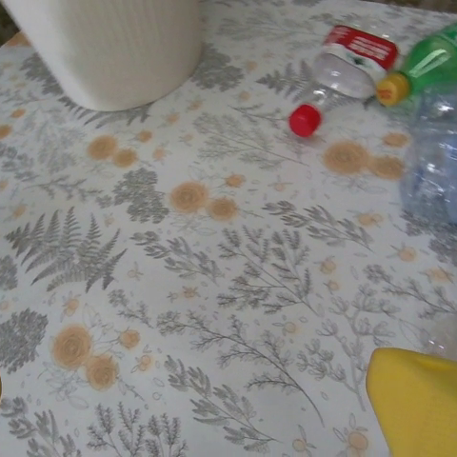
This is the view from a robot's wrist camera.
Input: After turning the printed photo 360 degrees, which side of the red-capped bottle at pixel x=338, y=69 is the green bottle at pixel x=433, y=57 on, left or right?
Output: right
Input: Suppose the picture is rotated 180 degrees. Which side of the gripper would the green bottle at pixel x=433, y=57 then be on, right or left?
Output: left
